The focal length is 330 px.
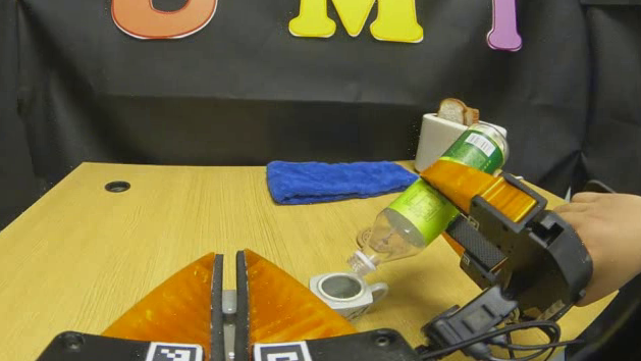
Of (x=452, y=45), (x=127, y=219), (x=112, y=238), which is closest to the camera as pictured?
(x=112, y=238)

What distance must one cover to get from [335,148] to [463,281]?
18.93 inches

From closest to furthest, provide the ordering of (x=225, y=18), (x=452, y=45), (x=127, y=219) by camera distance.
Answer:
(x=127, y=219)
(x=225, y=18)
(x=452, y=45)

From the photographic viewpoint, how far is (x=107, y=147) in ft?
2.168

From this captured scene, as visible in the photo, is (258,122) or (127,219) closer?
(127,219)

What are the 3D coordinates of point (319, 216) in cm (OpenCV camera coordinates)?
(0.0, 7.1, 56.2)

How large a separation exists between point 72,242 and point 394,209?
0.414 metres

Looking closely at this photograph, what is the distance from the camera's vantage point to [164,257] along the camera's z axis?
0.385 metres

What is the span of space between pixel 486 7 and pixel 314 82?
56.7 cm

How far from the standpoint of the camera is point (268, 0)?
0.622m

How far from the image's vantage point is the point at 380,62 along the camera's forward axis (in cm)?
71.8

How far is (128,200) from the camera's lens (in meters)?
0.509

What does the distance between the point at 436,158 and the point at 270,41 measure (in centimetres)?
47.7

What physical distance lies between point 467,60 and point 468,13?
0.470ft

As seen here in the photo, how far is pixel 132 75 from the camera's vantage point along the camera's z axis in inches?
23.77

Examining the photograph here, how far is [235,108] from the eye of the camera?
688 millimetres

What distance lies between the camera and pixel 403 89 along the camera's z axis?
2.461ft

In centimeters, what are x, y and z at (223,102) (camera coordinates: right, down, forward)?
(-21.2, -19.5, 67.7)

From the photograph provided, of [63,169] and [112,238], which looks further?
[63,169]

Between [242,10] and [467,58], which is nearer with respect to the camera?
[242,10]

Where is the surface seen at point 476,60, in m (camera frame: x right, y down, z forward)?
(0.443, -0.325, 0.755)

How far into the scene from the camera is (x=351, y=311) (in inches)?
11.35

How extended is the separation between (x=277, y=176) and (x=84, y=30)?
23.44 inches
